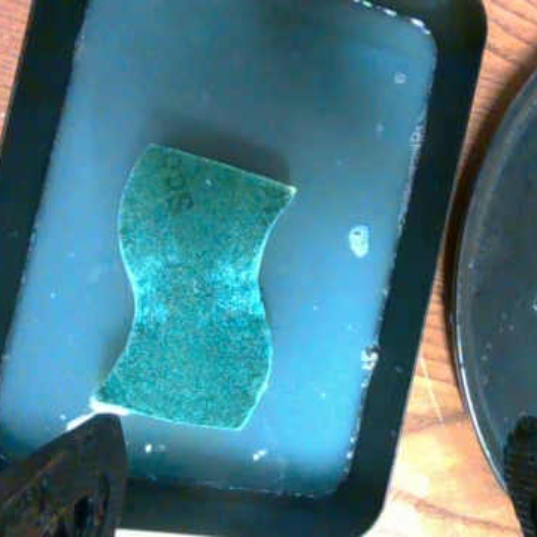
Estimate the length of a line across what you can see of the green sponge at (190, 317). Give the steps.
Real span ≈ 12.5 cm
Edge pixels: (175, 422), (213, 161)
Apparent span = sqrt((213 - 175)^2 + (422 - 161)^2) = 264 px
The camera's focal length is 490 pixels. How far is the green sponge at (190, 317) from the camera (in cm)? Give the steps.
Distance from the camera = focal length * real span / apparent span = 490 * 12.5 / 264 = 23.2 cm
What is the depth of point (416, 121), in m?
0.256
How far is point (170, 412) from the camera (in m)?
0.227
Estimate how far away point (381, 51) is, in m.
0.251
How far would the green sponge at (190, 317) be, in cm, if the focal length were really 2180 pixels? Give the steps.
Distance from the camera = focal length * real span / apparent span = 2180 * 12.5 / 264 = 103.2 cm
